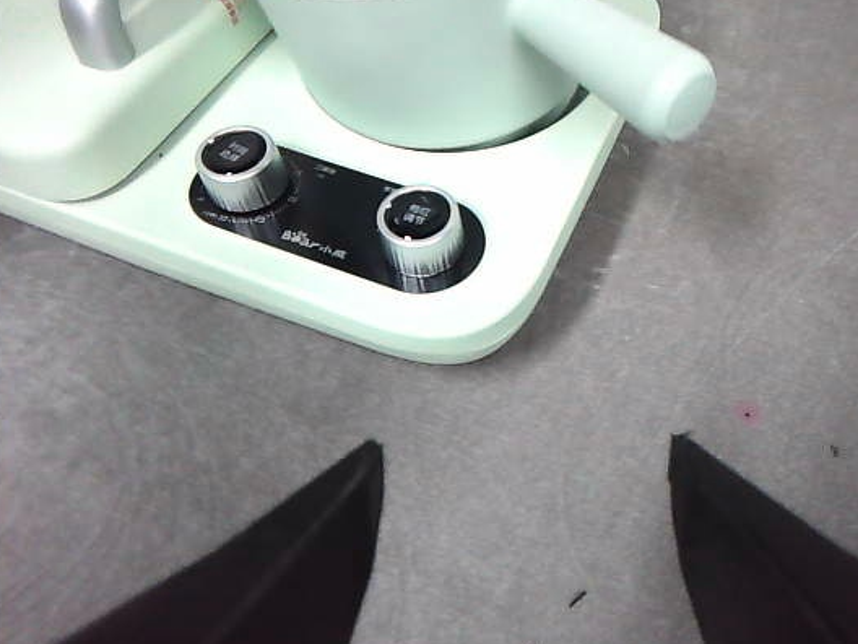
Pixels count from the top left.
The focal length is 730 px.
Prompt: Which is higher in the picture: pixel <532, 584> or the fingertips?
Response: The fingertips.

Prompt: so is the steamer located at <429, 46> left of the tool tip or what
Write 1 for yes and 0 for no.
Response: 1

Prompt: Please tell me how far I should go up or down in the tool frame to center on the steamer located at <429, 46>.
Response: 5.6 cm up.

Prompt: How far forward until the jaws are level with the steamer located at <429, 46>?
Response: 19.7 cm.

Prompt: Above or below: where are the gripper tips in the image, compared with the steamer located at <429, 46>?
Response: Below.

